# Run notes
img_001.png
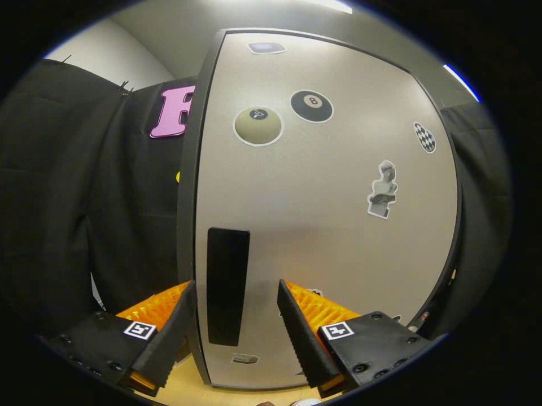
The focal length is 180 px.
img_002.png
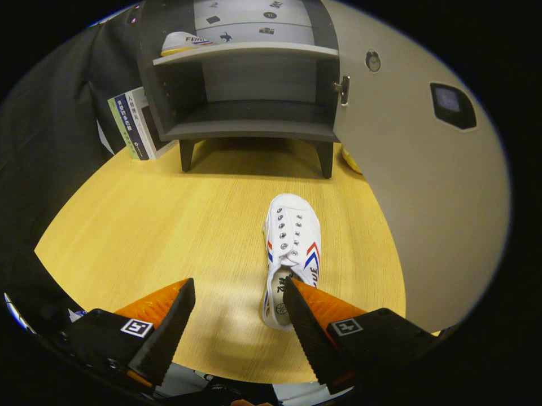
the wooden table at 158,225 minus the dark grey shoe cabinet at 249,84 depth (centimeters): -10
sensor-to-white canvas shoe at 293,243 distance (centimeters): 14
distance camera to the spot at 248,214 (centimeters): 20
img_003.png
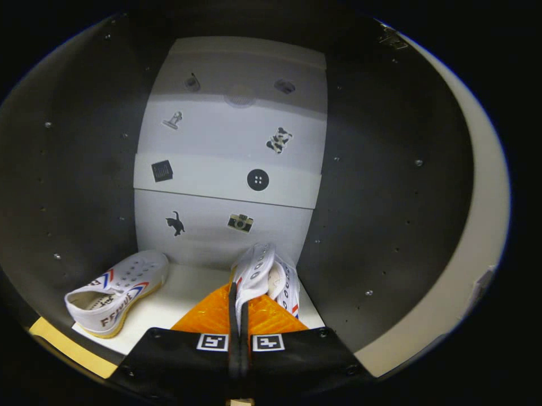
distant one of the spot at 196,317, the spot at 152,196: spot at 152,196
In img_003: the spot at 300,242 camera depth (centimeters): 36
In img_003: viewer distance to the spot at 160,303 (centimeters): 20
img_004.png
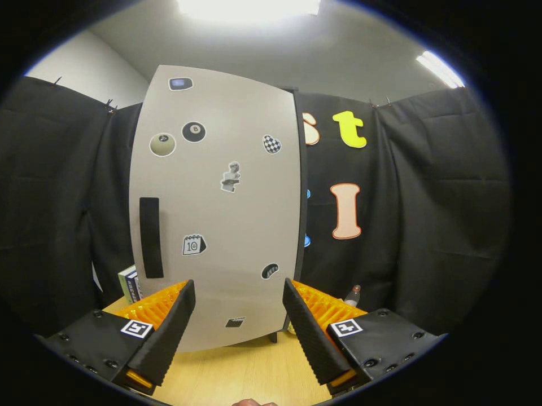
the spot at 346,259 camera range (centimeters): 87
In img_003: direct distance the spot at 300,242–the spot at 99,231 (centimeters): 36
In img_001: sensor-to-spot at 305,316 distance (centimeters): 9
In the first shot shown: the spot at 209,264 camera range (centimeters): 14
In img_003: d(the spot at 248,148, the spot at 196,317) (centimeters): 29
